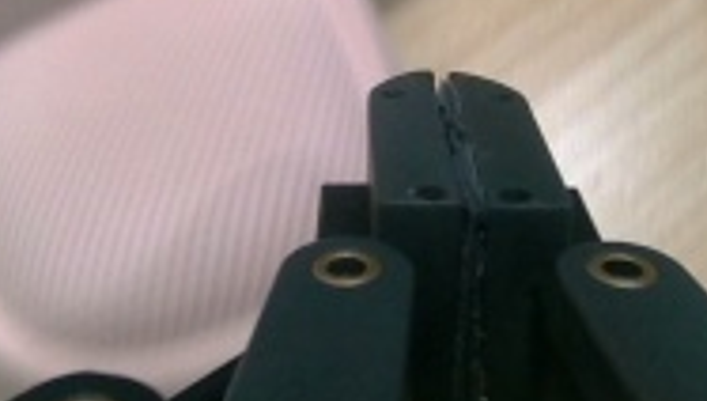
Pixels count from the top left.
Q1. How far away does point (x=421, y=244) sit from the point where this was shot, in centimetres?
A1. 8.1 centimetres

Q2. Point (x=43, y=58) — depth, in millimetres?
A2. 172 millimetres

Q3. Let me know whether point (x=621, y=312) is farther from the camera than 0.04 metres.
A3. Yes

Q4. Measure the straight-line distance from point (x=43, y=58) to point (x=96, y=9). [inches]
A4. 0.6 inches

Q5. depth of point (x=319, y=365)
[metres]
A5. 0.063 metres

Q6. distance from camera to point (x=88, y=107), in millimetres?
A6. 165 millimetres

